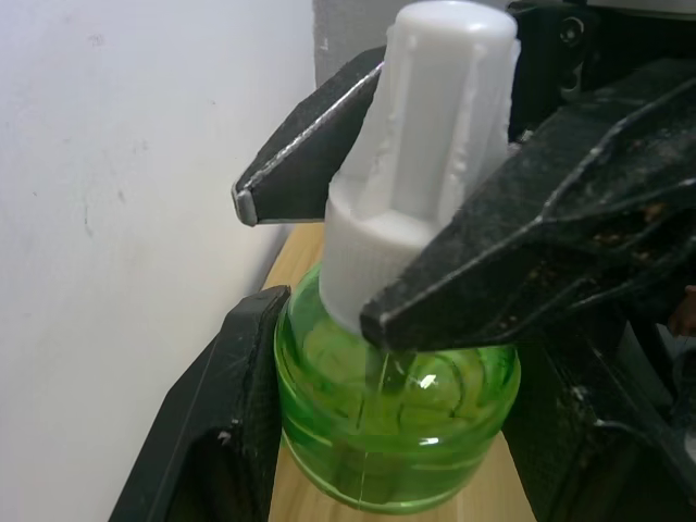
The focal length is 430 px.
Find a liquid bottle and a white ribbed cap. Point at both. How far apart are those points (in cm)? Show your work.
Liquid bottle: at (389, 432), depth ≈ 6.4 cm
White ribbed cap: at (431, 140), depth ≈ 5.2 cm
Offset in the image plane ≈ 4.0 cm
Depth offset = 6.4 - 5.2 = 1.2 cm
Distance = √(offset in the image plane² + depth offset²) = √(4.0² + 1.2²) = 4.2 cm
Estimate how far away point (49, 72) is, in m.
0.196
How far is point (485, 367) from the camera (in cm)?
6.6
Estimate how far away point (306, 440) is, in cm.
7.0
